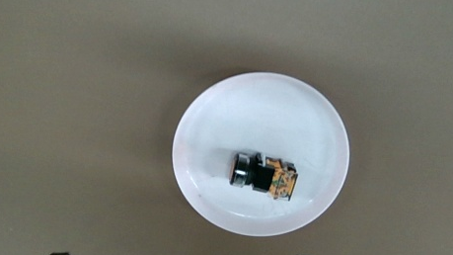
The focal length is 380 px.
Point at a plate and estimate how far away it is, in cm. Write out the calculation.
Pixel: (273, 115)
Endpoints: (173, 154), (348, 154)
Apparent size = 348 − 173 = 175 px
True size ≈ 18.5 cm
Distance from the camera = focal length × true size / apparent size = 380 × 18.5 / 175 = 40.2 cm
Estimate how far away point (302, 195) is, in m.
0.423
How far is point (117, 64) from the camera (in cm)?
40.4
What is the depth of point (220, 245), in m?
0.460
